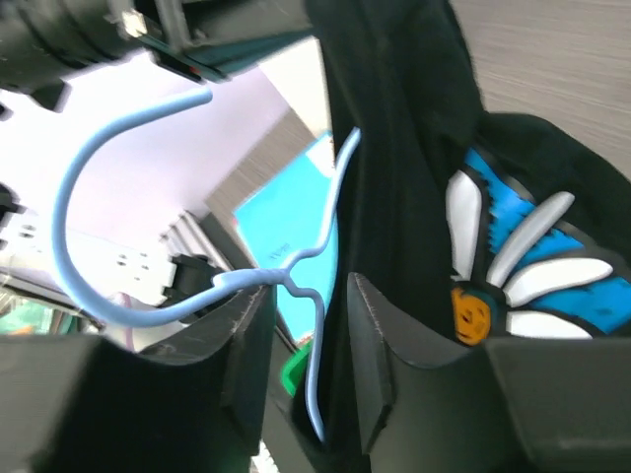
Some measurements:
How far away from the viewer does pixel (210,165) sit? 83.2 centimeters
Guess how far pixel (218,322) is from the lens. 9.3 centimeters
How much more distant from the viewpoint is pixel (220,169) than pixel (261,350)? 74.0 centimeters
Could you estimate how far pixel (402,318) is from the camera? 9.6 centimeters
How much distance lies between pixel (120,70) and pixel (261,350), point to point? 69.8 centimeters
Measure pixel (220,169) to pixel (402,318), straight line. 80.9 centimeters
I need to know which of pixel (120,70) and pixel (581,440) is farther from the camera. pixel (120,70)
